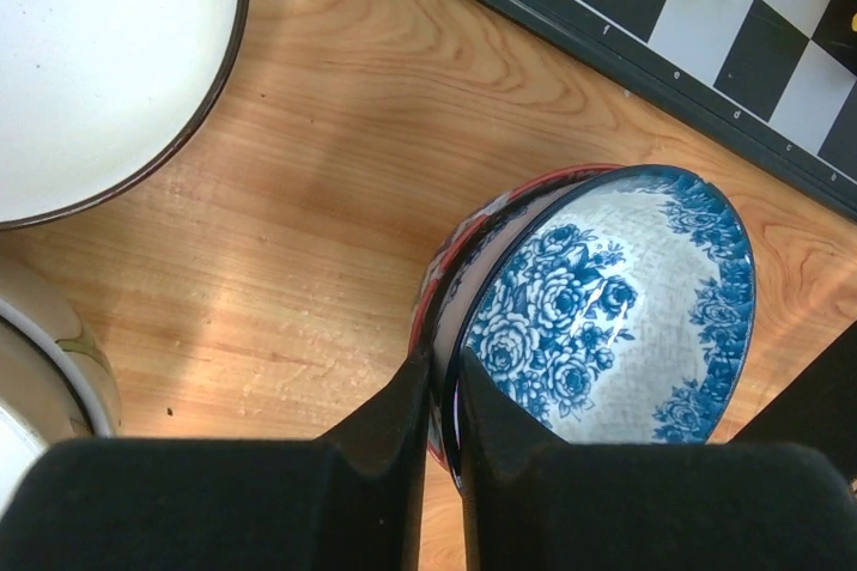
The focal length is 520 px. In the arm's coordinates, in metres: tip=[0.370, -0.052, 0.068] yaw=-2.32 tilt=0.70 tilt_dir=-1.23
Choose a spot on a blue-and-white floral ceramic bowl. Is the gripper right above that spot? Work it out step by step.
Blue-and-white floral ceramic bowl: at (599, 309)
Going straight down, the gripper lands at: (391, 298)
Error right in the image ~ 0.064 m
Error up in the image ~ 0.003 m
Image right, in the arm's axes = (cos(yaw), sin(yaw)) = (cos(-2.32), sin(-2.32)) = (-0.681, -0.732)
Image up, in the arm's axes = (-sin(yaw), cos(yaw)) = (0.732, -0.681)
Move = error right * image right + error up * image up = 0.064 * (-0.681, -0.732) + 0.003 * (0.732, -0.681) = (-0.041, -0.049) m
Goal = tip + move = (0.370, -0.052) + (-0.041, -0.049) = (0.329, -0.101) m
Distance to move = sqrt((-0.041)**2 + (-0.049)**2) = 0.064 m
Lined up (within 0.02 m)? 0.064 >= 0.02, so no
